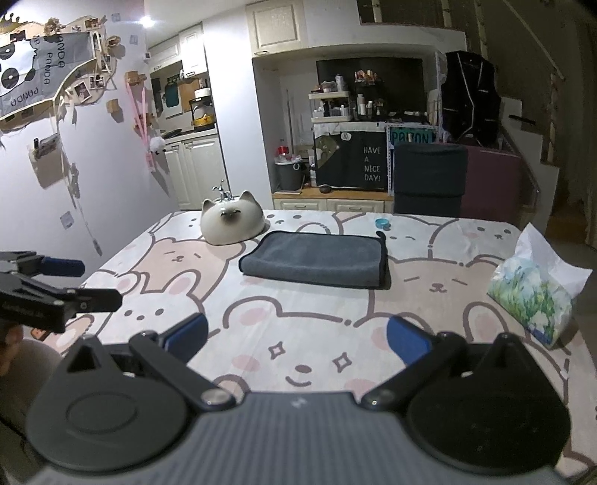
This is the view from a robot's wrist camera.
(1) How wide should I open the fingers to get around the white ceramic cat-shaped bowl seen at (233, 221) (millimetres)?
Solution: Roughly 112 mm
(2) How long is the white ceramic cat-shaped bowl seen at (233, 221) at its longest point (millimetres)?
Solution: Roughly 173 mm
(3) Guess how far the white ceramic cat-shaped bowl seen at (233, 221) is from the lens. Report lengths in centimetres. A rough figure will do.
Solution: Roughly 70 cm
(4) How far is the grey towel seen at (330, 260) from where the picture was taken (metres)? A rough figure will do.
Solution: Roughly 0.59 m
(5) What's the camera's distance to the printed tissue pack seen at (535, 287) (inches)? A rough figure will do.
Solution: Roughly 13 in
